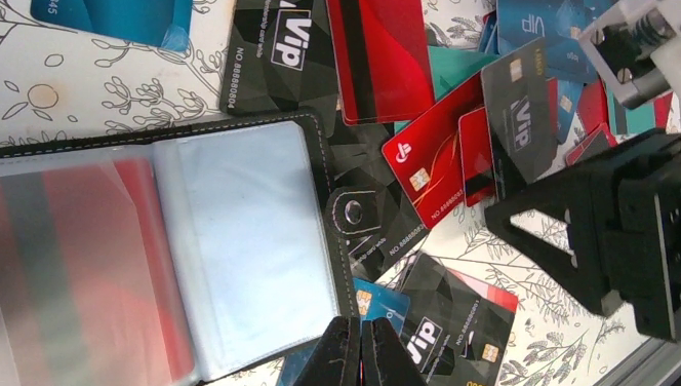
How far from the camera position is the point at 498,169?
252mm

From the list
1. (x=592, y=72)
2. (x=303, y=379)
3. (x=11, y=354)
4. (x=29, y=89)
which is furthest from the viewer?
(x=592, y=72)

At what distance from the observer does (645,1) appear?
0.159m

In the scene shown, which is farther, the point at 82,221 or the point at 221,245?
the point at 221,245

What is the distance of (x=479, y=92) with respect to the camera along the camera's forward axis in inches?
9.85

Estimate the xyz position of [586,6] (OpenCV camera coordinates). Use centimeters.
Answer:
(17.3, -13.1, 30.1)

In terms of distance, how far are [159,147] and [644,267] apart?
189 millimetres

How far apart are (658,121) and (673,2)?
233 mm

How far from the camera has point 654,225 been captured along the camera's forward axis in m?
0.156

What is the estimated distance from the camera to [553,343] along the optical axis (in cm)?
28.3

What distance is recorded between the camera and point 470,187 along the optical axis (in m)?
0.245

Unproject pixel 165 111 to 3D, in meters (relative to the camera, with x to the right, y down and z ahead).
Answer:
(-0.070, -0.033, 0.180)

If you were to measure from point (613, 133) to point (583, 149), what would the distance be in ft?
0.128

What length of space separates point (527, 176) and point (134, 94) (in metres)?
0.215

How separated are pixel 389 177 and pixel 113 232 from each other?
0.127 m

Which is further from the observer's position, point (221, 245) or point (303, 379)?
point (221, 245)

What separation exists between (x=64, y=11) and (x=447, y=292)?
215mm

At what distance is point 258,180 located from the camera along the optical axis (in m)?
0.187

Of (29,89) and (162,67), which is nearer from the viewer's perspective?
(29,89)

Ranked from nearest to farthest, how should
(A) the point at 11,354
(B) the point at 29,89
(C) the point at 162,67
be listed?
(A) the point at 11,354 → (B) the point at 29,89 → (C) the point at 162,67

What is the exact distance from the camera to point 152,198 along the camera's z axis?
0.544 feet

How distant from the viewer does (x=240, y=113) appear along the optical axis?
0.631 feet

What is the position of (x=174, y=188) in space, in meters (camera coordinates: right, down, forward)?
(-0.063, -0.002, 0.172)
